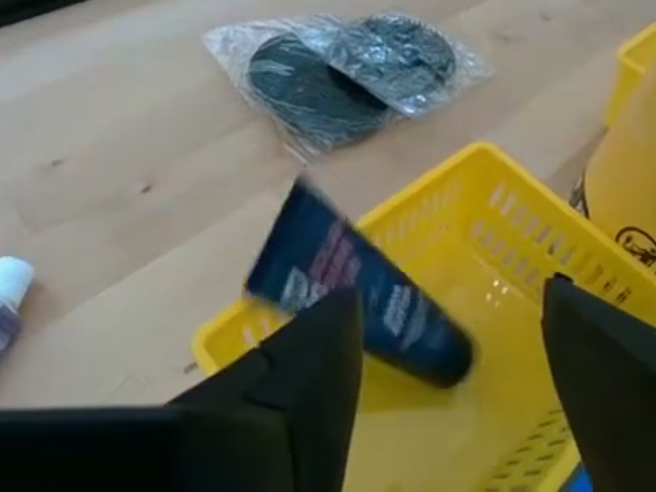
Report the distance the yellow basket at [478, 230] lies ahead of the fingertips along the gripper's heading.
=> 14.4 centimeters
Can you confirm the jaws are lined up with the yellow basket at [478, 230] to within 4 centimeters? Answer yes or no.
=> no
